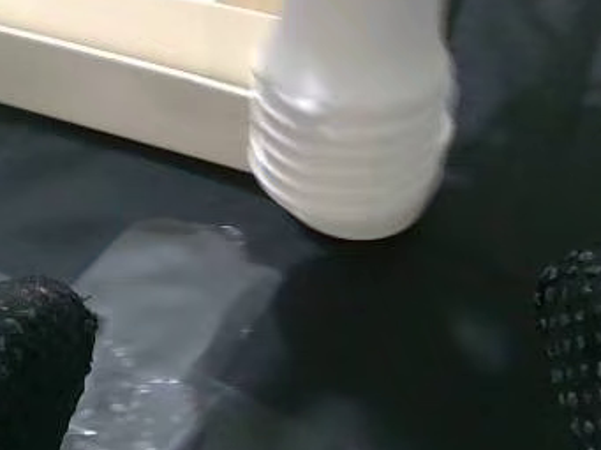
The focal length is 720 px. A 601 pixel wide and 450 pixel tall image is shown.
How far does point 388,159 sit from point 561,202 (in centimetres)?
9.0

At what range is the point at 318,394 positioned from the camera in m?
0.20

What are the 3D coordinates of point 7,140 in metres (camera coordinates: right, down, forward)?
(-0.110, -0.032, 0.265)

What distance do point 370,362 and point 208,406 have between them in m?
0.05

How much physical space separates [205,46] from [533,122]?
13.4cm

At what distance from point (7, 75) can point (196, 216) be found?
0.10m

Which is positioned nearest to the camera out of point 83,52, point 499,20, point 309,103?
point 309,103

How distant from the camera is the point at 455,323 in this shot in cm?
22.0

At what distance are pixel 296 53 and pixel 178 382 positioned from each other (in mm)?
95

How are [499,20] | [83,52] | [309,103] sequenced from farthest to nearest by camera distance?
[499,20] > [83,52] > [309,103]

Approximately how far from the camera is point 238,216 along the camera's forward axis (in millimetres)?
244

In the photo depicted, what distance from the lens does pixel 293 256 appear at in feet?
0.76

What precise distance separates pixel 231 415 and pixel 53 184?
0.11 metres

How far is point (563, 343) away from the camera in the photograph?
0.305 feet

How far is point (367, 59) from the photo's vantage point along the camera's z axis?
0.608 feet

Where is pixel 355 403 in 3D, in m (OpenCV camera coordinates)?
(0.015, 0.049, 0.198)

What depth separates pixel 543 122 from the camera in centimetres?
29.4

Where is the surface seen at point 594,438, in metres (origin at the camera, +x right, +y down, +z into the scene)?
(0.035, 0.025, 0.086)

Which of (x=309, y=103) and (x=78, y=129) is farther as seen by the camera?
(x=78, y=129)

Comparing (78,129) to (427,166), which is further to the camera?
(78,129)

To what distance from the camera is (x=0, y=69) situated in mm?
268

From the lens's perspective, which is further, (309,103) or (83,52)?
(83,52)

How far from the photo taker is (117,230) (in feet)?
0.77
